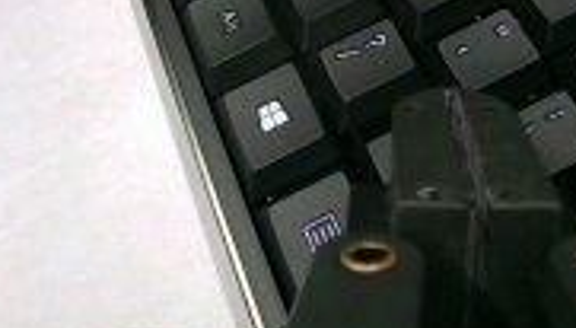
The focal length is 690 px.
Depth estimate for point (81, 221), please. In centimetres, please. Around 14.9 centimetres.
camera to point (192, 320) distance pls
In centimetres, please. Close to 13.3 centimetres.
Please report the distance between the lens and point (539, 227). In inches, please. 2.7 inches, roughly.
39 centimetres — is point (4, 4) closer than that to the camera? yep
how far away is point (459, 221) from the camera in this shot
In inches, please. It's about 2.7 inches away.
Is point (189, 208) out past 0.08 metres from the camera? yep
